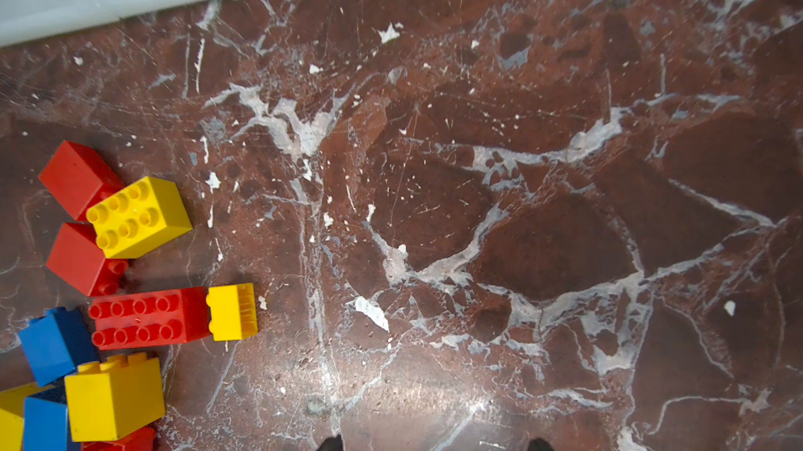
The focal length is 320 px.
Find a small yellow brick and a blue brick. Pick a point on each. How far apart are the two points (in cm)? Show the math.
Small yellow brick: pixel (231, 300), depth: about 19.7 cm
Blue brick: pixel (51, 428), depth: about 19.8 cm
Offset across the image: about 13.5 cm
Depth offset = 19.8 - 19.7 = 0.1 cm
Straight-line distance = sqrt(offset across the image^2 + depth offset^2) = sqrt(13.5^2 + 0.1^2) = 13.5 cm
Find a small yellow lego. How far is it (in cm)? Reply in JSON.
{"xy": [140, 219], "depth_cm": 19.6}
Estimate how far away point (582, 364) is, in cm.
18.7
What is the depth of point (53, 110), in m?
0.225
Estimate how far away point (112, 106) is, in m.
0.219
